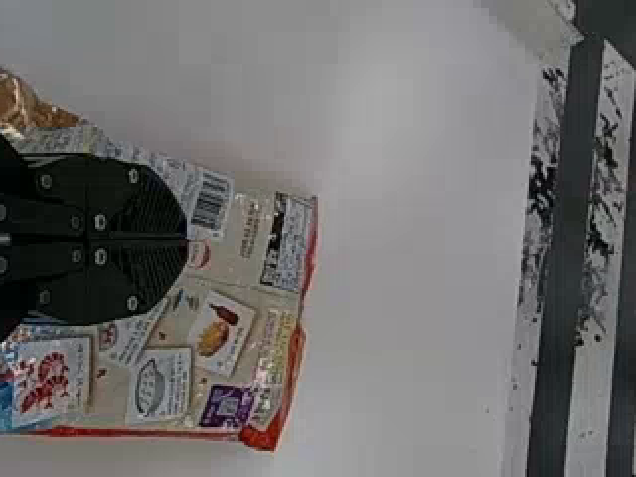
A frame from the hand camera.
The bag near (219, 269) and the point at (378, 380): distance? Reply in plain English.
The distance of the bag near (219, 269) from the point at (378, 380) is about 0.190 m.
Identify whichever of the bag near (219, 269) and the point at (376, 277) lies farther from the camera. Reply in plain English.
Depth comparison of the bag near (219, 269) and the point at (376, 277): the farther is the point at (376, 277).
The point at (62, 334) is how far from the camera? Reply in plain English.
From the viewpoint of this photo, the point at (62, 334) is 0.194 m away.
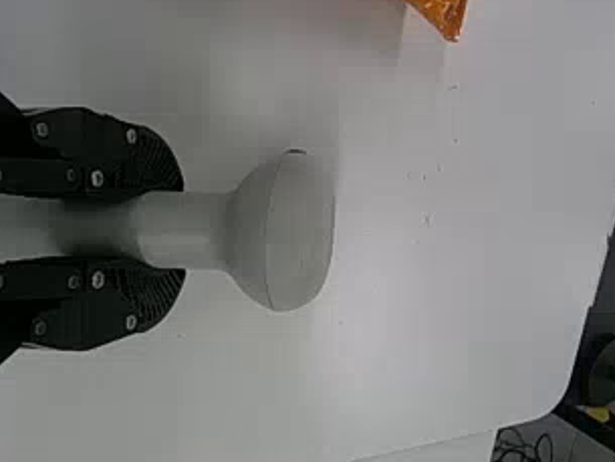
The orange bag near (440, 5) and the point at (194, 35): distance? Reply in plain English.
The distance of the orange bag near (440, 5) from the point at (194, 35) is about 0.125 m.
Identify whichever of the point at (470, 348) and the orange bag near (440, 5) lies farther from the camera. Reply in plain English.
Depth comparison of the point at (470, 348) and the orange bag near (440, 5): the farther is the point at (470, 348).
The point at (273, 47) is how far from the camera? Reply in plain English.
From the viewpoint of this photo, the point at (273, 47) is 0.226 m away.
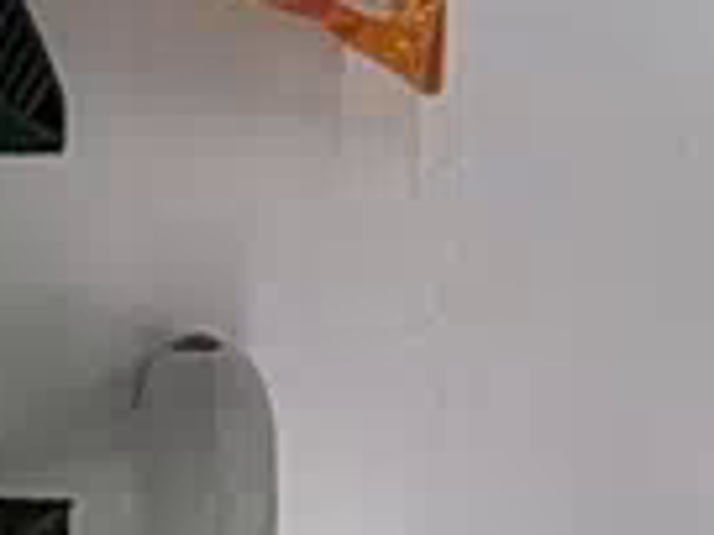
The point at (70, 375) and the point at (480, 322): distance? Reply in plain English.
The distance of the point at (70, 375) from the point at (480, 322) is about 0.165 m.
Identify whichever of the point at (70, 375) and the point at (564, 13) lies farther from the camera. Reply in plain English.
Depth comparison of the point at (70, 375) and the point at (564, 13): the farther is the point at (564, 13).
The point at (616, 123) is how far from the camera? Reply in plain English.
From the viewpoint of this photo, the point at (616, 123) is 0.485 m away.
